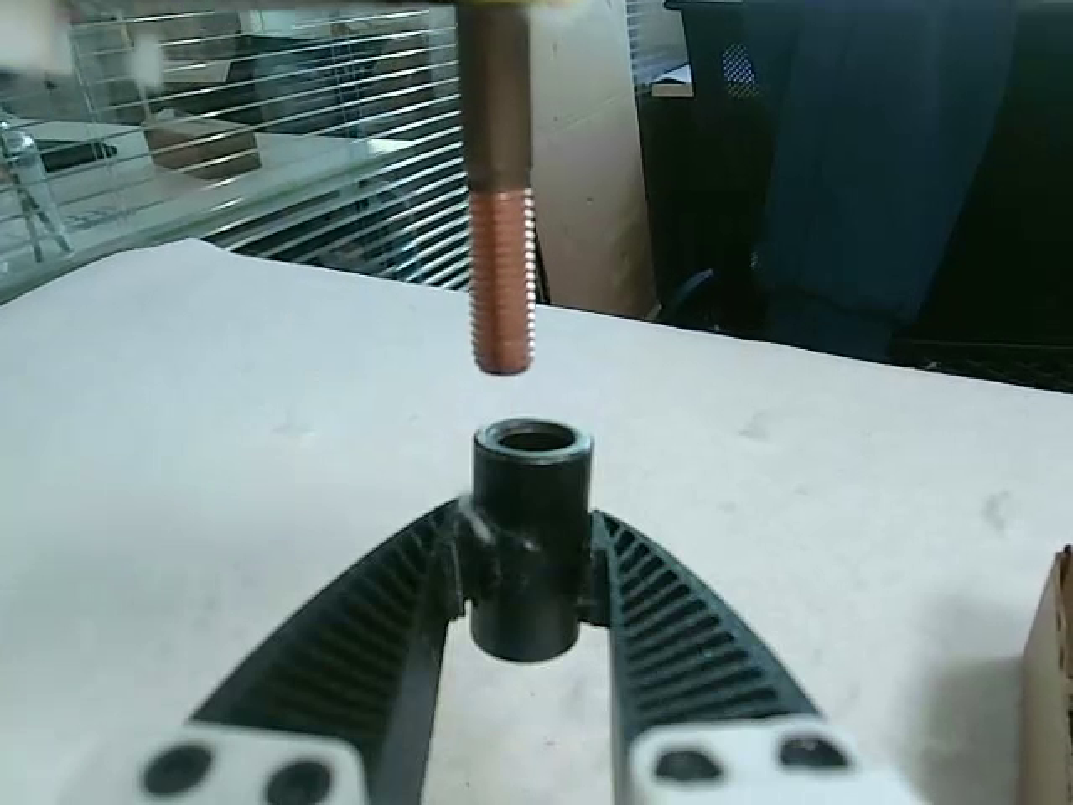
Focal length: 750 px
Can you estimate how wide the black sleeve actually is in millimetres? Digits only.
24

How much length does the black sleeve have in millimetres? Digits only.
43

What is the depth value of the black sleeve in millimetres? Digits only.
129

